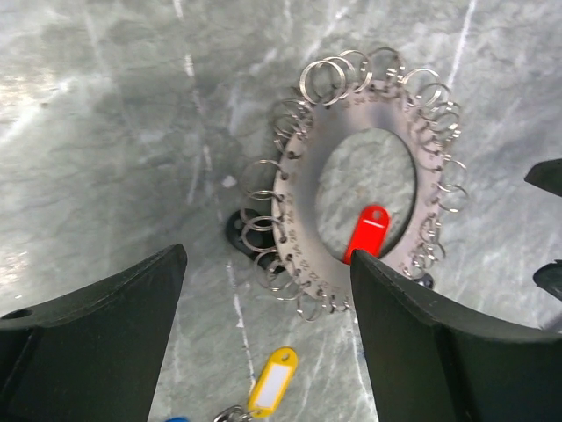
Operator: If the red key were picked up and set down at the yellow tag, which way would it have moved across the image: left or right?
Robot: Left.
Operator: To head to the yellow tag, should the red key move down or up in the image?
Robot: Down.
